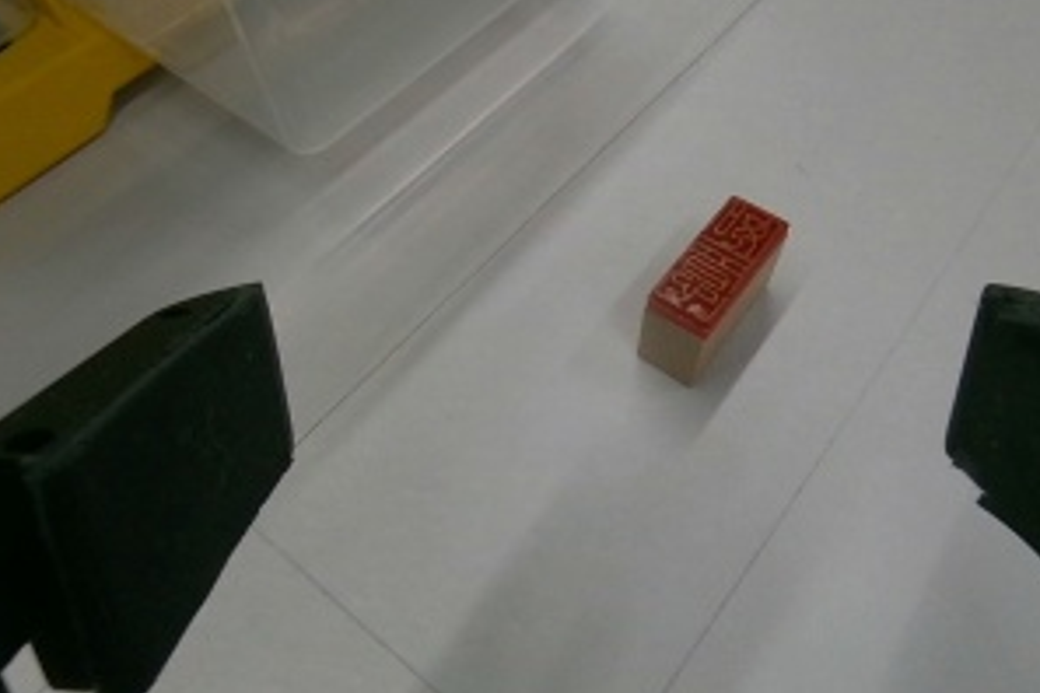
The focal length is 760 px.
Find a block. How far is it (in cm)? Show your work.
Location: (716, 288)
Opposite edges: (653, 367), (761, 212)
Apparent size = √((761 − 653)² + (367 − 212)²) = 189 px
True size ≈ 4.0 cm
Distance = focal length × true size / apparent size = 760 × 4.0 / 189 = 16.1 cm
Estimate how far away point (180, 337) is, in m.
0.077
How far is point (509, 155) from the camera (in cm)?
20.5
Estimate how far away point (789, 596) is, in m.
0.145
